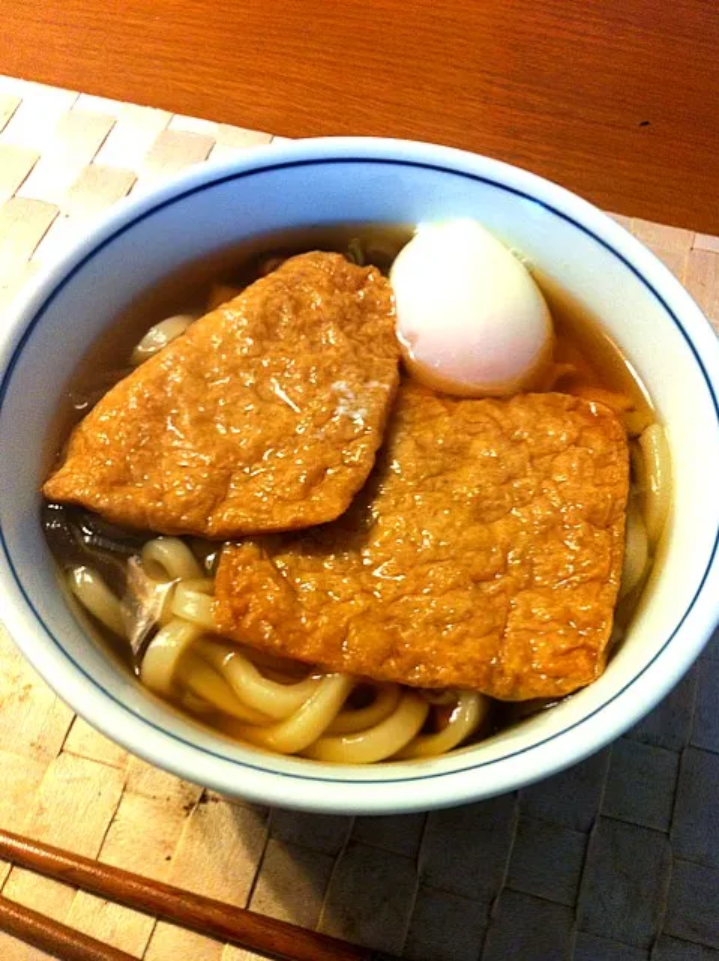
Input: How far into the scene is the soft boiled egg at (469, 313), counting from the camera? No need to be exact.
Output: Approximately 13in.
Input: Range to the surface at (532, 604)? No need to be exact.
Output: 12in from the camera.
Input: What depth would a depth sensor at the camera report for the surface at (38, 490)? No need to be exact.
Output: Estimated at 12in.
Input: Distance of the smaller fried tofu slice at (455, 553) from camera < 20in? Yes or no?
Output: yes
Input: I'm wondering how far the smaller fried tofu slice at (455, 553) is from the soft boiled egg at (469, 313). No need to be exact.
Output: That's roughly 3in.
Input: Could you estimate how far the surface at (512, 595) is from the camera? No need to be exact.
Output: I'd estimate 12in.
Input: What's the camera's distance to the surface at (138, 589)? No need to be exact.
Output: Somewhere near 12in.
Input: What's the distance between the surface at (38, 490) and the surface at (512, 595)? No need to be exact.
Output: Around 4in, point to point.
